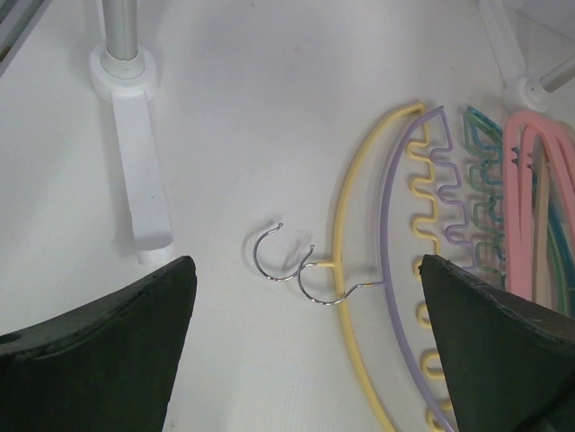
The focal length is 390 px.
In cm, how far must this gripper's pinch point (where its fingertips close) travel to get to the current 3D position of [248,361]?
21.5

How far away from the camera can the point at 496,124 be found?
48.6 centimetres

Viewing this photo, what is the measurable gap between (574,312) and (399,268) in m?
0.224

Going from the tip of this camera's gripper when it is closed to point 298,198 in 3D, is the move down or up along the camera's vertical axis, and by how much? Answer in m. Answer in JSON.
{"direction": "up", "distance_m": 0.036}

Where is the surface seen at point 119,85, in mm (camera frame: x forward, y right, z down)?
(359, -151, -118)

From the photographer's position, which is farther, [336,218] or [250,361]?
[336,218]

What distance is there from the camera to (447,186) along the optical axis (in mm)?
435

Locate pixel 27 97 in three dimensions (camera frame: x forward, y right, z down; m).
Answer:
(0.357, -0.231, -0.105)

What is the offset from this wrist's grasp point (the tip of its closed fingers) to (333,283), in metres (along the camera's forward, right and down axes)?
(0.223, 0.037, 0.047)

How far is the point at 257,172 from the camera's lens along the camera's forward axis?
38.9cm

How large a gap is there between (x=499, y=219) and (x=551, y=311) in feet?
1.330

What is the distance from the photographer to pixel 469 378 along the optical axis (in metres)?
0.103

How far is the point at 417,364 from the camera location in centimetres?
36.8

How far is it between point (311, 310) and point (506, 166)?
0.938 ft

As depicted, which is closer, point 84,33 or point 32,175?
point 32,175

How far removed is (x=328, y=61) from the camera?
0.457 metres

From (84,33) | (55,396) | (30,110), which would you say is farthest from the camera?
(84,33)

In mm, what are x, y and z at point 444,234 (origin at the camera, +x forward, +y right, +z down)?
(420, 176, 21)

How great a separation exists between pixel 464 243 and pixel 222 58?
13.17 inches

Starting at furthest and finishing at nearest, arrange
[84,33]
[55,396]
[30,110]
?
[84,33] > [30,110] > [55,396]

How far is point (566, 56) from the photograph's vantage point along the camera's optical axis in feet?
1.934

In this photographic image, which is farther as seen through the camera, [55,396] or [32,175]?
[32,175]

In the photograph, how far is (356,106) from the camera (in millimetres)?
446

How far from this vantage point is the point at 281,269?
0.364 meters

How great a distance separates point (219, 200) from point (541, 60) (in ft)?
1.794

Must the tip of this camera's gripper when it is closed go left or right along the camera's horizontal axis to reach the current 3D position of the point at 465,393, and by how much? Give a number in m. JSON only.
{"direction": "right", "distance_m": 0.042}

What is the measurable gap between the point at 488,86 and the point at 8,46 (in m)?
0.557
